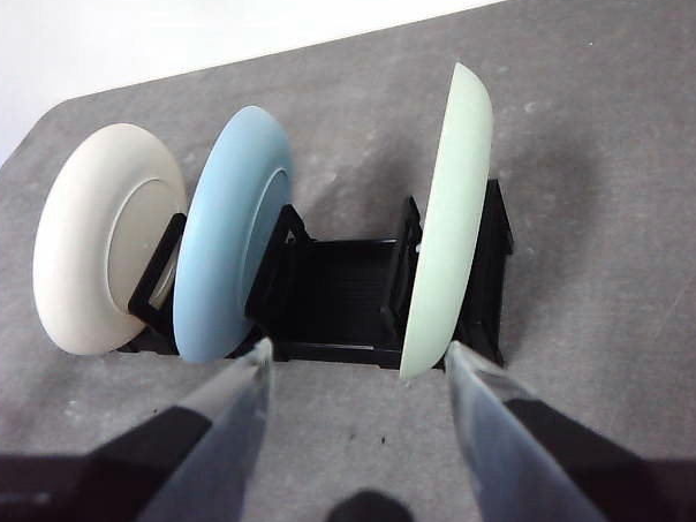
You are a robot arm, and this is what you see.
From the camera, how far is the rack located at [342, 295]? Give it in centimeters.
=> 45.4 centimeters
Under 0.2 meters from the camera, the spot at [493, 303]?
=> no
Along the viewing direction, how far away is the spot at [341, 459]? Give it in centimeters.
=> 37.5 centimeters
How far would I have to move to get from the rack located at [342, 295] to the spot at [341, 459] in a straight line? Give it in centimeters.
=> 13.7 centimeters
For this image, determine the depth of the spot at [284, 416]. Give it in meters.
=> 0.411 meters
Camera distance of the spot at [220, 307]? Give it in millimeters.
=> 339 millimeters
